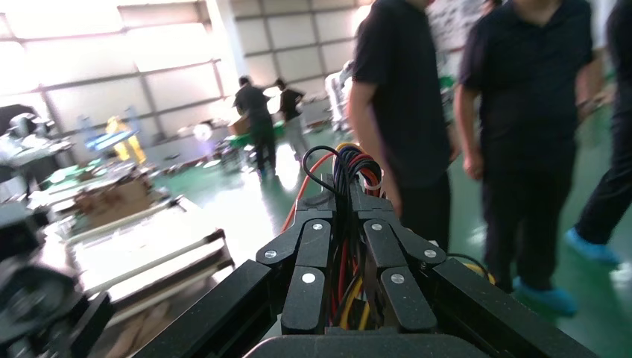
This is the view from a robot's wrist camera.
> Which of the spot at column 179, row 300 or the spot at column 393, row 139 is the shorter distance from the camera?
1) the spot at column 393, row 139
2) the spot at column 179, row 300
1) the spot at column 393, row 139
> Which is further into the scene, the spot at column 38, row 21 or the spot at column 332, row 133?
1) the spot at column 332, row 133
2) the spot at column 38, row 21
1) the spot at column 332, row 133
> Work out how far the spot at column 331, row 42 is from the spot at column 332, row 133.
1) 1.9m
2) 11.5m
3) 6.3m
4) 3.4m
1) 1.9m
